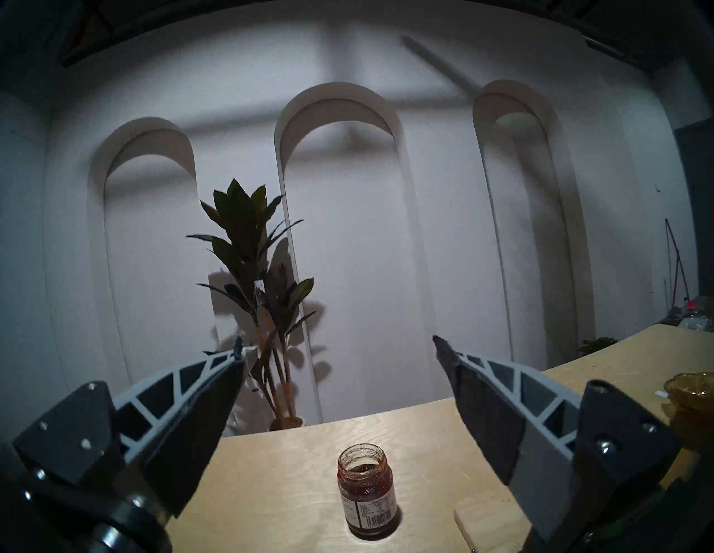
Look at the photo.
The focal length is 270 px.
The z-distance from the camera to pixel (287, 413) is one hundred fifty-two centimetres.
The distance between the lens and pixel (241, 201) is one hundred twenty-three centimetres.
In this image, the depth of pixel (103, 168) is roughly one hundred fifty-eight centimetres.
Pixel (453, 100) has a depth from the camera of one hundred sixty-seven centimetres.
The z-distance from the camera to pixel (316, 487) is thirty-three centimetres.
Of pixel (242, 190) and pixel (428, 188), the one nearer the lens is pixel (242, 190).
